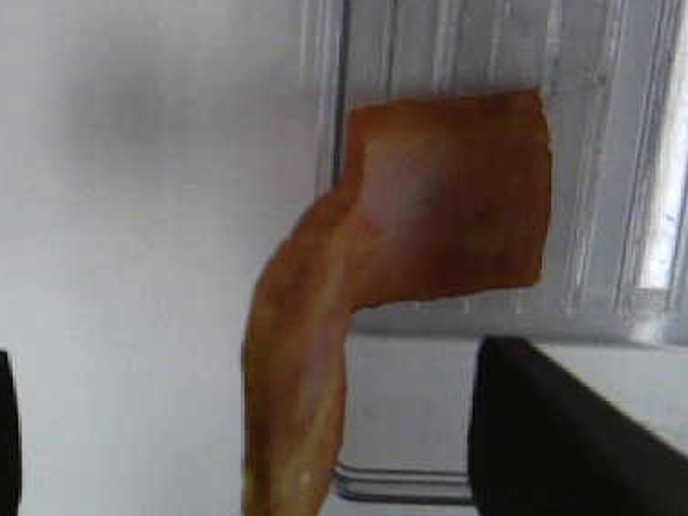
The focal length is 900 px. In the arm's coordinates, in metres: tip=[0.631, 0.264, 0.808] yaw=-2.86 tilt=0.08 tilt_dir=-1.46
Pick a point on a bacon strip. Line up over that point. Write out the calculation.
Bacon strip: pixel (437, 210)
Where the gripper would land: (237, 408)
Offset right in the image ≈ 0.043 m
Offset up in the image ≈ 0.004 m
Image right, in the arm's axes = (cos(yaw), sin(yaw)) = (cos(-2.86), sin(-2.86)) = (-0.961, -0.278)
Image up, in the arm's axes = (-sin(yaw), cos(yaw)) = (0.278, -0.961)
Move = offset right × image right + offset up × image up = 0.043 × (-0.961, -0.278) + 0.004 × (0.278, -0.961) = (-0.040, -0.016) m
New position = tip + move = (0.631, 0.264) + (-0.040, -0.016) = (0.591, 0.248) m
Distance to move = √((-0.040)² + (-0.016)²) = 0.043 m
Lined up already (within 0.02 m)? 0.043 ≥ 0.02, so no
